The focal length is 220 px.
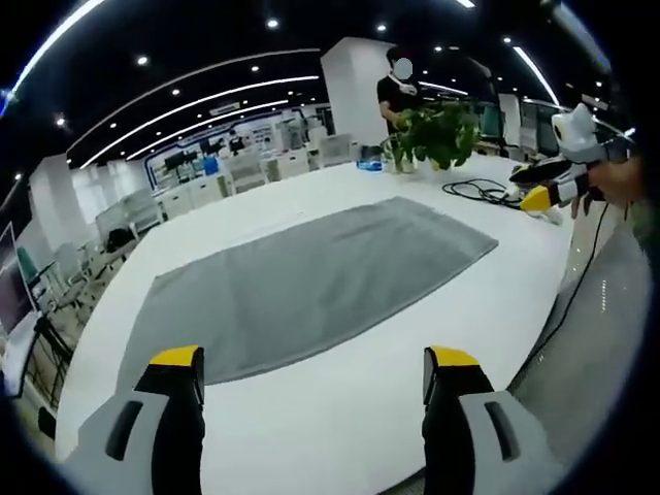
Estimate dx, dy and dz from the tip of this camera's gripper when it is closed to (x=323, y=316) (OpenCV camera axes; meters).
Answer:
(0.003, 0.033, 0.153)

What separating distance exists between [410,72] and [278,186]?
1390 mm

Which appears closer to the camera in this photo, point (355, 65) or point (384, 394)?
point (384, 394)

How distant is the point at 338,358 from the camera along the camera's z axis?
21.9 centimetres

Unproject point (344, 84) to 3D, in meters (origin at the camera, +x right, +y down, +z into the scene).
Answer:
(0.363, -2.766, 2.824)

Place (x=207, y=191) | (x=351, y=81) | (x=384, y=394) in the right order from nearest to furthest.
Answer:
(x=384, y=394) → (x=207, y=191) → (x=351, y=81)

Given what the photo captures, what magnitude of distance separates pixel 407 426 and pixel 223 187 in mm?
2852

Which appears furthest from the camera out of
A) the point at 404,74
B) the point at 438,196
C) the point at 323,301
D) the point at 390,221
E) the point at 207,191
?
the point at 207,191

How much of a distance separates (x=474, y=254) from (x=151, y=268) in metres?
0.792

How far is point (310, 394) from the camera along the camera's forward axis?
0.186m

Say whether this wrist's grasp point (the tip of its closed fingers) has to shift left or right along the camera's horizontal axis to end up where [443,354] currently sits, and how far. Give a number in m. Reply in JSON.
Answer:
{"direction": "right", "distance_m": 0.062}

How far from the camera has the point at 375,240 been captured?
416 mm

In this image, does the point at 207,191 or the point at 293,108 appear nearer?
the point at 207,191

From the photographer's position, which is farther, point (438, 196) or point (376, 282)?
point (438, 196)

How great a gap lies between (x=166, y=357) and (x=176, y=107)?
582.8cm

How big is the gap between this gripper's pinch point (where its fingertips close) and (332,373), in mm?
111

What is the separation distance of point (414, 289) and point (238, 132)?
6.428 meters

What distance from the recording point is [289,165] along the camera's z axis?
2637 mm

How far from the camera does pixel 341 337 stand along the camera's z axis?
0.242 m

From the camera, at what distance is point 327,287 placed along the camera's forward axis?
1.062 ft

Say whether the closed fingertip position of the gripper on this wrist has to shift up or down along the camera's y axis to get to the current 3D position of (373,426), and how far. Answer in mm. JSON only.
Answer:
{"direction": "down", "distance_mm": 105}

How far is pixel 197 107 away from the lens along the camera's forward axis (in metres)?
4.185

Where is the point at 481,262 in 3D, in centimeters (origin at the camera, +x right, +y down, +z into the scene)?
(26.8, 1.8, 30.0)

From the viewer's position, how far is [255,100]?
4.882 meters

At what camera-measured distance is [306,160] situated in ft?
8.860

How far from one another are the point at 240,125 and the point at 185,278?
628.1 cm

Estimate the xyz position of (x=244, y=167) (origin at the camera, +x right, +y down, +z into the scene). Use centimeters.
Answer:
(-97.7, -105.3, 248.1)
